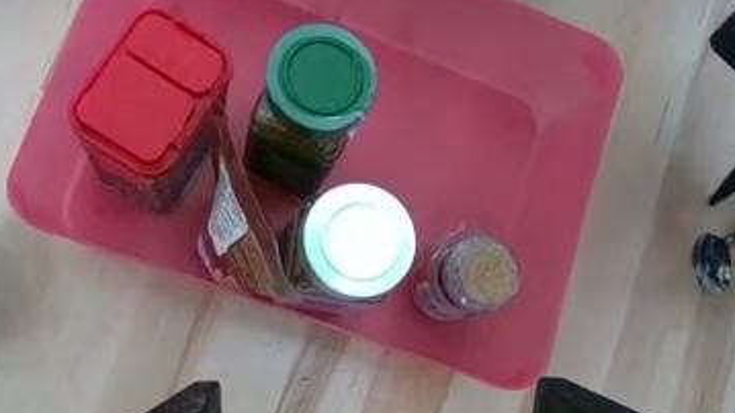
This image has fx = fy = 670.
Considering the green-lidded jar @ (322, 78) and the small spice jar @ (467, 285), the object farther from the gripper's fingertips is the small spice jar.
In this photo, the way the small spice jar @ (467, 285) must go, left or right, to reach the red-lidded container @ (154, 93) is left.
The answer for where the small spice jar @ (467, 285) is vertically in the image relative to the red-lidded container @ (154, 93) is down.
